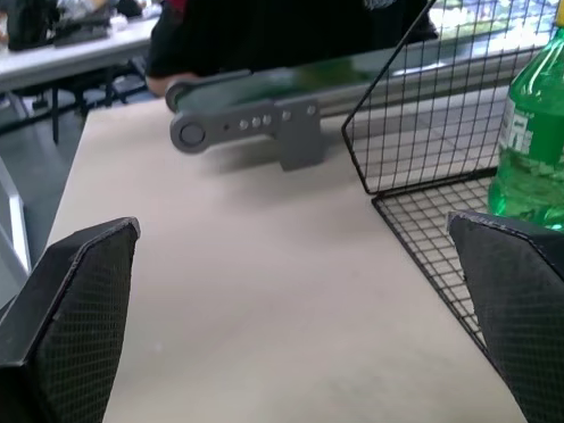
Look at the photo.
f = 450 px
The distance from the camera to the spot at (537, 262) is 0.07 meters.
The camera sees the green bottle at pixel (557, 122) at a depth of 0.27 meters.
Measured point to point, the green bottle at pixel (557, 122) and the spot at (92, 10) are 1.45 meters apart.
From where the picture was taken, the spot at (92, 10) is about 1.37 meters away.
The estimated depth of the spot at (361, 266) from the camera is 0.32 meters.
